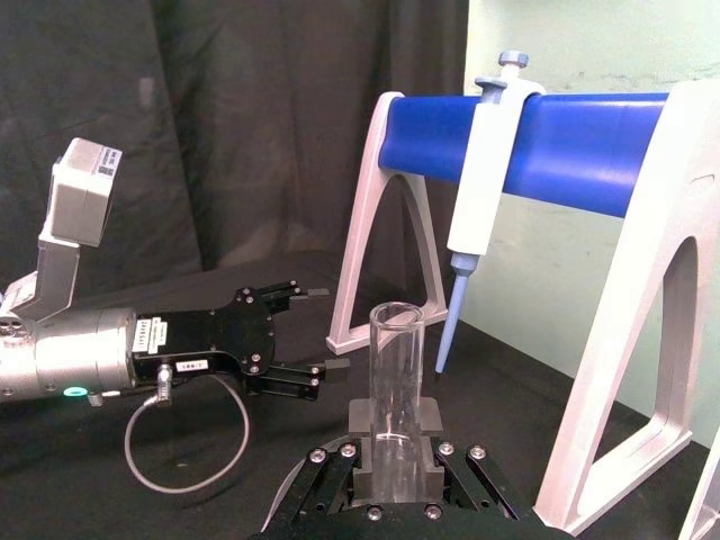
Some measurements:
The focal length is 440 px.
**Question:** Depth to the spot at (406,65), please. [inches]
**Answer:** Approximately 29.7 inches.

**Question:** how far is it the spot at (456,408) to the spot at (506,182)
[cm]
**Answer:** Estimated: 22.1 centimeters.

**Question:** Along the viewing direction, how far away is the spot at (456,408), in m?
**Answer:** I'd estimate 0.420 meters.

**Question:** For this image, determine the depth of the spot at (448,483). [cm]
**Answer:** Somewhere near 13.6 centimeters.

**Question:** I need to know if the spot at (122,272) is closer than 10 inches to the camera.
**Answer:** no

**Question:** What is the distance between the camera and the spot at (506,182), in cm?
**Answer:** Approximately 31.4 centimeters.

